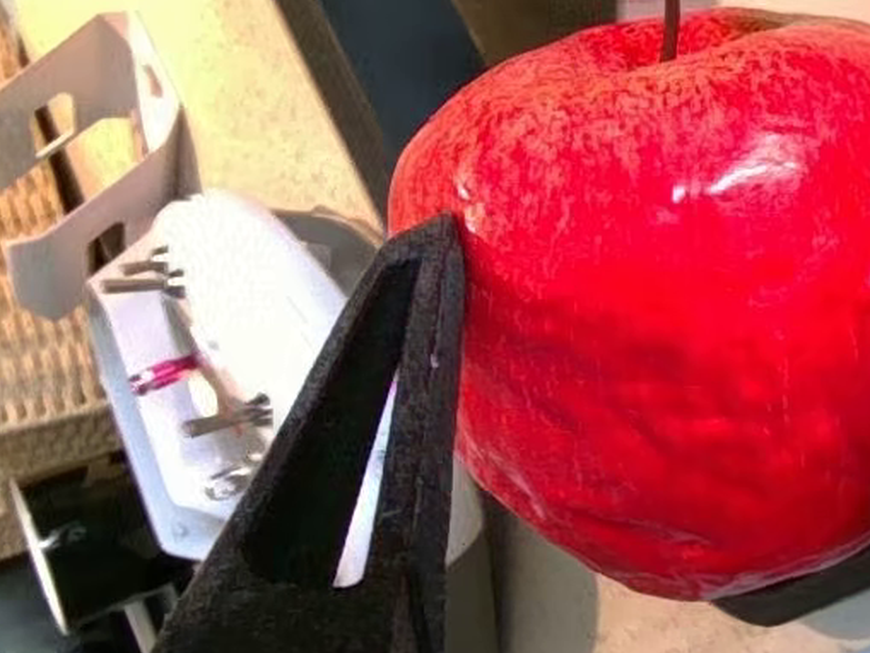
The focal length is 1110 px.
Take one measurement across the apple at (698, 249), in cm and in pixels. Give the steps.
Actual size ≈ 7.3 cm
Edges: (633, 22), (793, 574)
Size in pixels = sqrt((793 - 633)^2 + (574 - 22)^2) = 575 px
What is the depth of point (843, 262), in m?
0.115
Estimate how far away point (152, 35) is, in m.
0.517
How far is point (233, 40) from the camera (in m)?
0.427
